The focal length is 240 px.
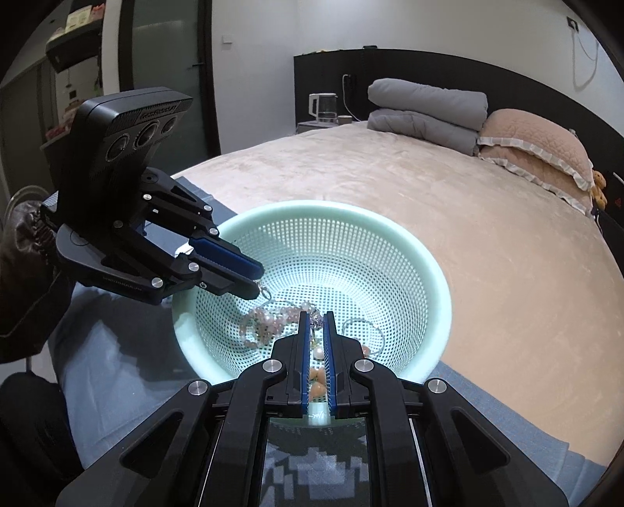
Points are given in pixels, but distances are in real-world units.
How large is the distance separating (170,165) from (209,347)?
173.6 centimetres

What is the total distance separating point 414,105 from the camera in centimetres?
91.5

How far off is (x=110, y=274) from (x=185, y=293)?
0.06 metres

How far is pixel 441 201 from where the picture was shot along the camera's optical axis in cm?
43.0

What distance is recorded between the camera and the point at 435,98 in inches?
32.73

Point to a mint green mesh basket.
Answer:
[421,257]

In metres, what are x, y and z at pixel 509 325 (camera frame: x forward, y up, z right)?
(0.199, -0.077, 0.231)

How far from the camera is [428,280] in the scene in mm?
175

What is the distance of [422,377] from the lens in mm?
111

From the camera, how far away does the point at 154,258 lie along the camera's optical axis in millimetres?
120

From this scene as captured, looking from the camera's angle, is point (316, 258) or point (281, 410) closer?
point (281, 410)

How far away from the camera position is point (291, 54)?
1.56 m

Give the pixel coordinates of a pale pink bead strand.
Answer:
[269, 318]

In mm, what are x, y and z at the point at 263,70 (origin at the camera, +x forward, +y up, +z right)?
(1493, 1566, -406)

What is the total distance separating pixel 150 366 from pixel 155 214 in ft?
0.49

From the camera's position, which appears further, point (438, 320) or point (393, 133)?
point (393, 133)

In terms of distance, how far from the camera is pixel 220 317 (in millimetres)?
190

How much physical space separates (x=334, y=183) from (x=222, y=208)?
232 mm

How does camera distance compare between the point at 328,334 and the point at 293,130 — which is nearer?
the point at 328,334
